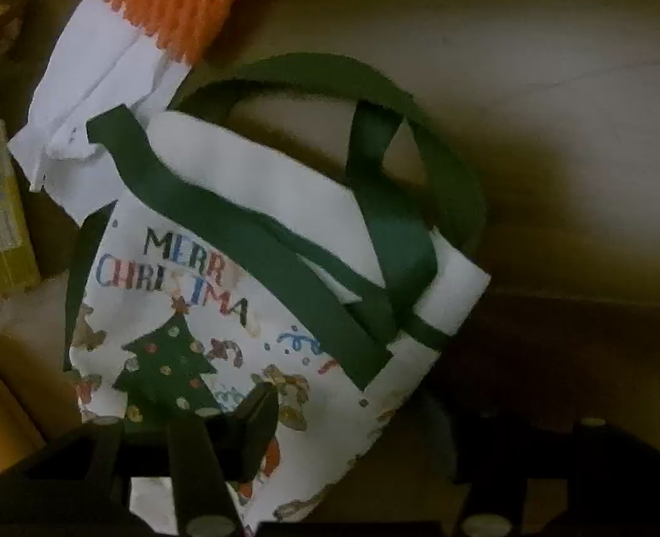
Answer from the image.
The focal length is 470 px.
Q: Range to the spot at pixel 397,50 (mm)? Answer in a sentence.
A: The spot at pixel 397,50 sits 144 mm from the camera.
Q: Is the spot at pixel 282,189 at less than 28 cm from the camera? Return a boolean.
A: true
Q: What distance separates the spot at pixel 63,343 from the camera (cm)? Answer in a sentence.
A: In camera coordinates, the spot at pixel 63,343 has a depth of 24.2 cm.
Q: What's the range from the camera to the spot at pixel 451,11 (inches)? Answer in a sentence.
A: The camera sees the spot at pixel 451,11 at a depth of 5.3 in.
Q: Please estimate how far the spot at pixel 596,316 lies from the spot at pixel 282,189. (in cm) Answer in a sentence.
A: A straight line from the spot at pixel 596,316 to the spot at pixel 282,189 would be 11.6 cm long.
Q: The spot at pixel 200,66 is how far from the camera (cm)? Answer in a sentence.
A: From the viewpoint of this photo, the spot at pixel 200,66 is 16.8 cm away.
